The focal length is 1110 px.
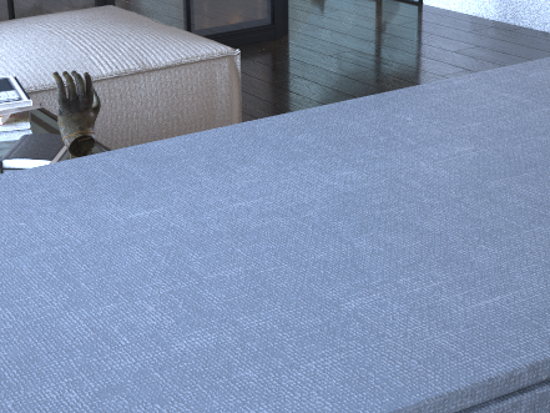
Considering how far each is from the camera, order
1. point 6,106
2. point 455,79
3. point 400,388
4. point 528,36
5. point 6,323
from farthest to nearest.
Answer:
point 528,36 → point 6,106 → point 455,79 → point 6,323 → point 400,388

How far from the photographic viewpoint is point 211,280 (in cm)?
92

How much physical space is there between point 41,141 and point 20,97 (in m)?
0.18

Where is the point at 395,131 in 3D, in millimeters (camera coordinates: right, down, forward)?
(134, -84, 1281)

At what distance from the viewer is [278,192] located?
111 cm

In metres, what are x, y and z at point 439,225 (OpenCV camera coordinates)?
(0.15, 0.02, 1.02)

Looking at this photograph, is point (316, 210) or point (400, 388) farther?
point (316, 210)

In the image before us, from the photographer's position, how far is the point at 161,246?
0.99 m

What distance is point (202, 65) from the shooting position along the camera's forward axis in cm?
371

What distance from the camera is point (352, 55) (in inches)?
199

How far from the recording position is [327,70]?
4.84 meters

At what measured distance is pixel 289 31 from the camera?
554cm

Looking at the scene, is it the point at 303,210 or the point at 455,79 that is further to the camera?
the point at 455,79

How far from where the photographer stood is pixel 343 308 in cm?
87

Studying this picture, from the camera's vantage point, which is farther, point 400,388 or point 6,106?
point 6,106

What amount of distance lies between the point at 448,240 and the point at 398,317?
0.52 feet

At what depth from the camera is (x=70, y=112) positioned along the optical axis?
243 centimetres

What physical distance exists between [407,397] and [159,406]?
17 cm

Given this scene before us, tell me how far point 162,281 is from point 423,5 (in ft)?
17.3

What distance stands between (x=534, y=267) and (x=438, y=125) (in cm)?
39

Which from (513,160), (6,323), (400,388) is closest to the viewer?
(400,388)

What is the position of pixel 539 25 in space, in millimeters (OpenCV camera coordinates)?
(1210, -832, 5369)

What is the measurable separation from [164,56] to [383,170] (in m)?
2.60
